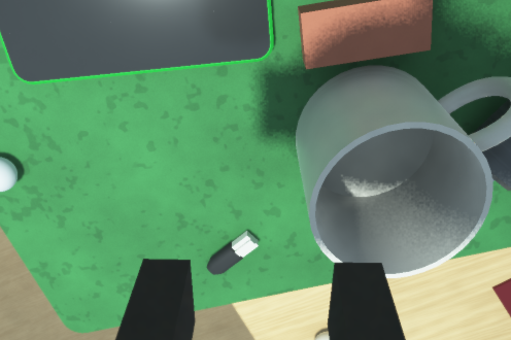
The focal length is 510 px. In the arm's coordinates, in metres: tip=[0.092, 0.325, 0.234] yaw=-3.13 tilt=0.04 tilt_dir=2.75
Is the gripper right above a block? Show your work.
Block: pixel (366, 27)
Going straight down, the gripper lands at: (254, 91)
Offset right in the picture ≈ 0.057 m
Offset up in the picture ≈ 0.040 m
Picture right, in the arm's axes = (cos(yaw), sin(yaw)) = (cos(-3.13), sin(-3.13)) = (-1.000, -0.012)
Picture up, in the arm's axes = (-sin(yaw), cos(yaw)) = (0.012, -1.000)
Move = offset right * picture right + offset up * picture up = 0.057 * (-1.000, -0.012) + 0.040 * (0.012, -1.000) = (-0.057, -0.041) m
Target = tip + move = (0.092, 0.325) + (-0.057, -0.041) = (0.035, 0.284) m
Distance to move = sqrt((-0.057)^2 + (-0.041)^2) = 0.070 m
Lined up (within 0.02 m)? 0.070 >= 0.02, so no
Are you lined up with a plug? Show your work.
Plug: pixel (232, 253)
Going straight down, the gripper lands at: (254, 91)
Offset right in the picture ≈ -0.014 m
Offset up in the picture ≈ -0.112 m
Picture right, in the arm's axes = (cos(yaw), sin(yaw)) = (cos(-3.13), sin(-3.13)) = (-1.000, -0.012)
Picture up, in the arm's axes = (-sin(yaw), cos(yaw)) = (0.012, -1.000)
Move = offset right * picture right + offset up * picture up = -0.014 * (-1.000, -0.012) + (-0.112) * (0.012, -1.000) = (0.013, 0.112) m
Target = tip + move = (0.092, 0.325) + (0.013, 0.112) = (0.105, 0.437) m
Distance to move = sqrt(0.013^2 + 0.112^2) = 0.113 m
Lined up (within 0.02 m)? 0.113 >= 0.02, so no
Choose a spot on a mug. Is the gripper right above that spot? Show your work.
Mug: pixel (399, 173)
Going straight down, the gripper lands at: (254, 91)
Offset right in the picture ≈ 0.094 m
Offset up in the picture ≈ -0.052 m
Picture right, in the arm's axes = (cos(yaw), sin(yaw)) = (cos(-3.13), sin(-3.13)) = (-1.000, -0.012)
Picture up, in the arm's axes = (-sin(yaw), cos(yaw)) = (0.012, -1.000)
Move = offset right * picture right + offset up * picture up = 0.094 * (-1.000, -0.012) + (-0.052) * (0.012, -1.000) = (-0.095, 0.051) m
Target = tip + move = (0.092, 0.325) + (-0.095, 0.051) = (-0.003, 0.376) m
Distance to move = sqrt((-0.095)^2 + 0.051^2) = 0.108 m
Lined up (within 0.02 m)? 0.108 >= 0.02, so no
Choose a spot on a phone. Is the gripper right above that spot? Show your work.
Phone: pixel (128, 30)
Going straight down, the gripper lands at: (254, 91)
Offset right in the picture ≈ -0.069 m
Offset up in the picture ≈ 0.036 m
Picture right, in the arm's axes = (cos(yaw), sin(yaw)) = (cos(-3.13), sin(-3.13)) = (-1.000, -0.012)
Picture up, in the arm's axes = (-sin(yaw), cos(yaw)) = (0.012, -1.000)
Move = offset right * picture right + offset up * picture up = -0.069 * (-1.000, -0.012) + 0.036 * (0.012, -1.000) = (0.069, -0.035) m
Target = tip + move = (0.092, 0.325) + (0.069, -0.035) = (0.161, 0.290) m
Distance to move = sqrt(0.069^2 + (-0.035)^2) = 0.077 m
Lined up (within 0.02 m)? 0.077 >= 0.02, so no
